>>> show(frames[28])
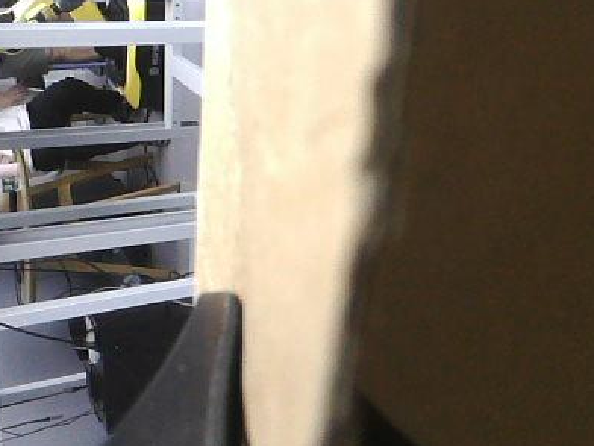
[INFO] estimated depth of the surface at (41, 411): 2.94 metres
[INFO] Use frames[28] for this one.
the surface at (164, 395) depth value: 0.09 metres
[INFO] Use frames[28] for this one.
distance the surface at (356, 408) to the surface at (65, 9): 3.51 metres
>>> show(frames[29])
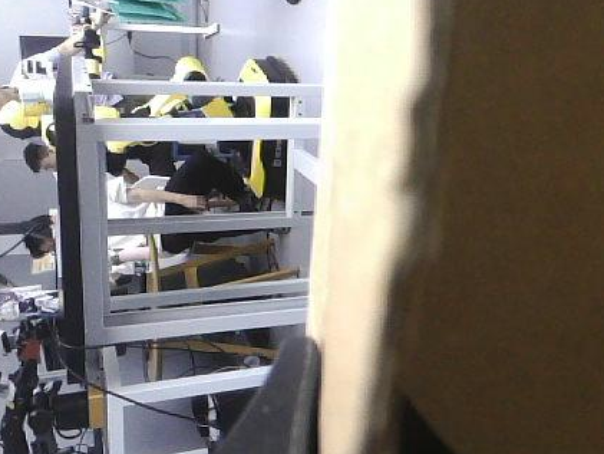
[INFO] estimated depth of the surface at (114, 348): 2.04 metres
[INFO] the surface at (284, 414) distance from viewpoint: 0.09 metres
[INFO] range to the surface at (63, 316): 1.82 metres
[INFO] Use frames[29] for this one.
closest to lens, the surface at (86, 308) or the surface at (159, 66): The surface at (86, 308)
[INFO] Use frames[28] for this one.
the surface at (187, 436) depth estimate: 0.08 metres
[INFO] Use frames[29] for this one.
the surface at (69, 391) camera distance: 1.95 metres
